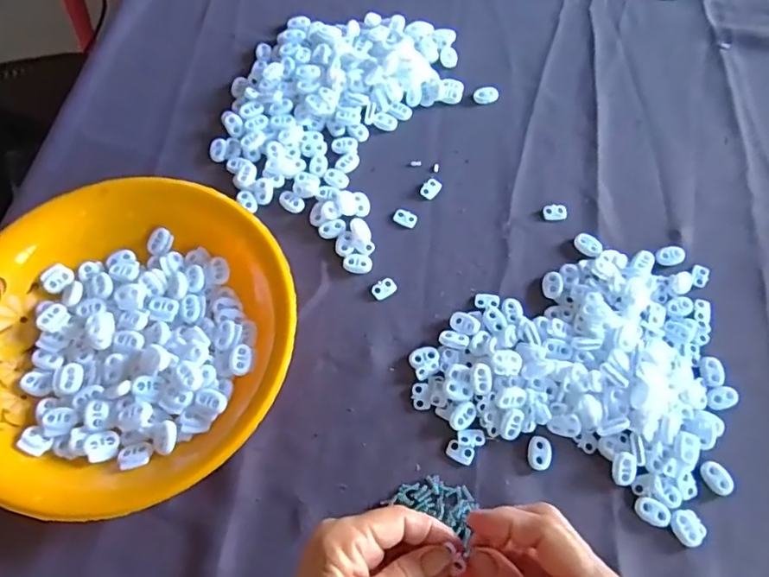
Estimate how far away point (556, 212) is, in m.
0.46
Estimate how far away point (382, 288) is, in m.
0.43
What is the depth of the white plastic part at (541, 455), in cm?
38.3
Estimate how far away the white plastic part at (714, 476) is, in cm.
37.4
